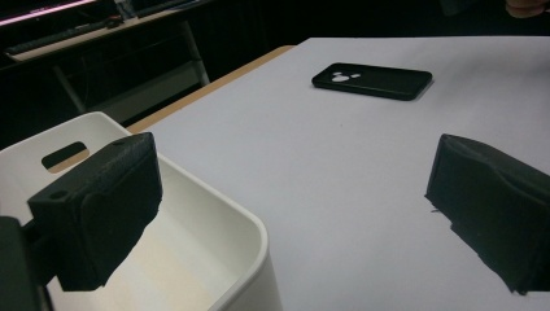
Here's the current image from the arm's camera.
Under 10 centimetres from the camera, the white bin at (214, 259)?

no

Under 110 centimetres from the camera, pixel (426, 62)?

yes

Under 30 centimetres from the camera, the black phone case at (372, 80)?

no

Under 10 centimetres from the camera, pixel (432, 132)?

no

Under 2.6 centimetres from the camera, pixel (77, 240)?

no

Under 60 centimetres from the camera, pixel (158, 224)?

yes

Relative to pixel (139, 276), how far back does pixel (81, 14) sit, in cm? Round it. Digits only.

113

